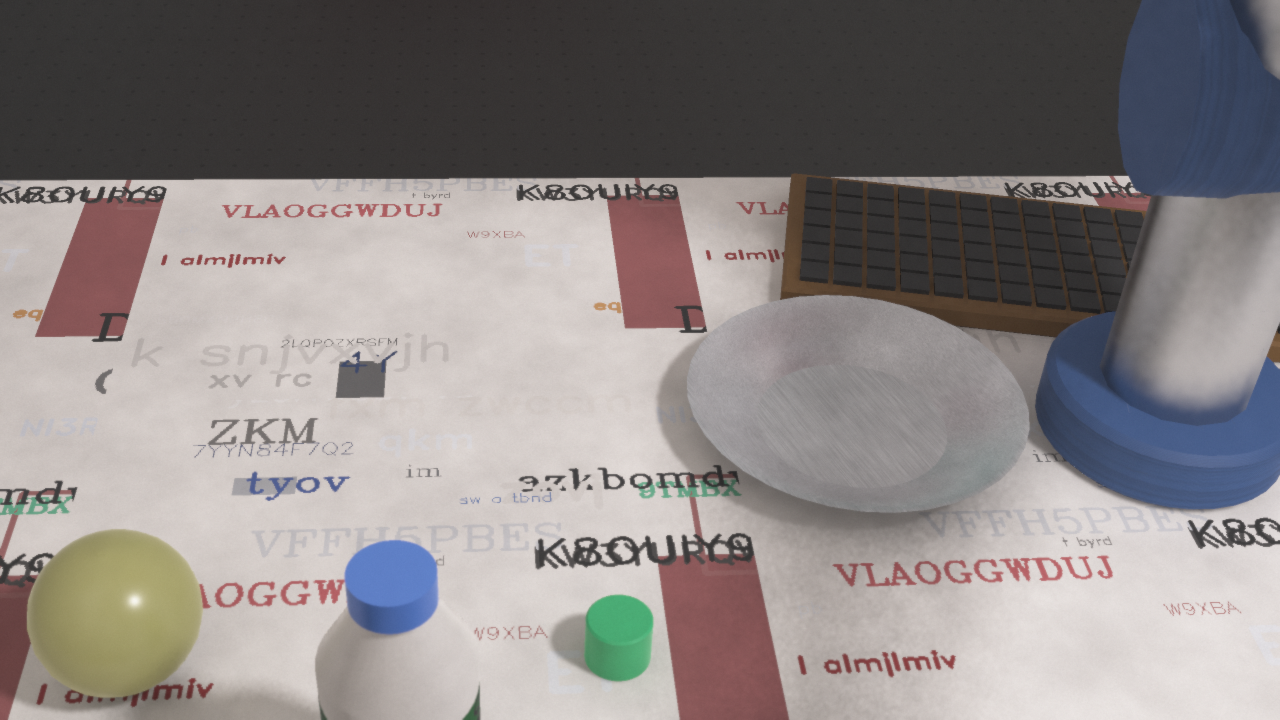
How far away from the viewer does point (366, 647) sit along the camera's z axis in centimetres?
48.7

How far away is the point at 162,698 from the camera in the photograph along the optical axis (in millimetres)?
609

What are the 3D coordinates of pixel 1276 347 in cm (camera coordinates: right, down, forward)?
(35.0, -0.7, 82.2)

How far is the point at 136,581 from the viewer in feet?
1.89

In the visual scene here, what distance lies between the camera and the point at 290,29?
3.10m

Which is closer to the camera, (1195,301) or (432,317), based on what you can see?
(1195,301)

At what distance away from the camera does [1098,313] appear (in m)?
0.83

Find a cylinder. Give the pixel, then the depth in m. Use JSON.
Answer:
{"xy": [618, 637], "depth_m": 0.615}

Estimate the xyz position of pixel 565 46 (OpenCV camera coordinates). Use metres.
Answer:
(-0.155, -0.651, 3.103)

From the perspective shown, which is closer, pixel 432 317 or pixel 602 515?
pixel 602 515

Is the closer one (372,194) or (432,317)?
(432,317)

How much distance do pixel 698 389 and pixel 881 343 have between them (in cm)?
11.8

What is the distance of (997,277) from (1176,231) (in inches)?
7.19

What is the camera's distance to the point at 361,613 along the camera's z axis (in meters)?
0.48

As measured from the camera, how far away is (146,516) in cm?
69.1

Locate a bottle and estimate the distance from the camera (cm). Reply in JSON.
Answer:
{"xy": [397, 644], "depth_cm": 48.6}

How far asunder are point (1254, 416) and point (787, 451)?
0.754ft

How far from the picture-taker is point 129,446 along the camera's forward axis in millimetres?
728

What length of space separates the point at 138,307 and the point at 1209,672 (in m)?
0.57
